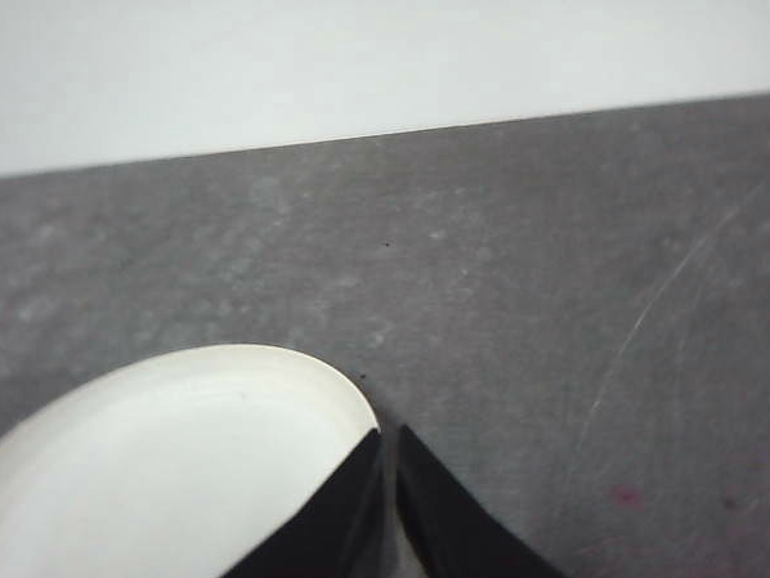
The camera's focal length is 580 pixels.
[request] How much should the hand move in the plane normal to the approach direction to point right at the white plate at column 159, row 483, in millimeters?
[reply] 109 left / 107 down
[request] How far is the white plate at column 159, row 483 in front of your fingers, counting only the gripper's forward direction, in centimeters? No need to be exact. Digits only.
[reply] 12
